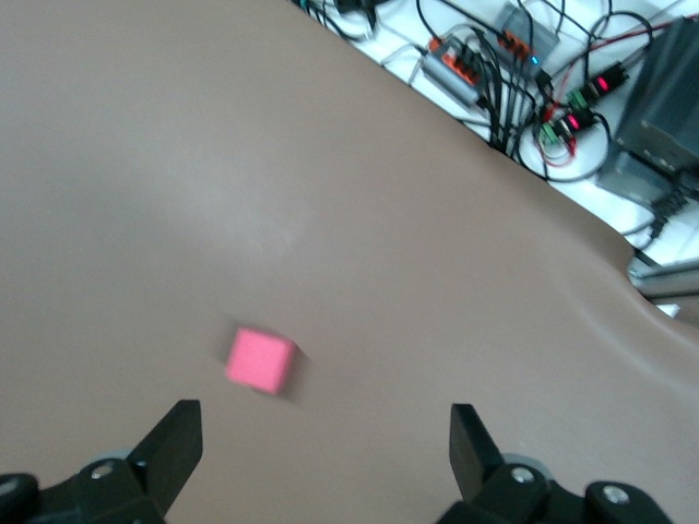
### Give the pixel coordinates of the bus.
Bus not found.

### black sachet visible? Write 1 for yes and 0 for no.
0

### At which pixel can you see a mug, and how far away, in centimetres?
Not found.

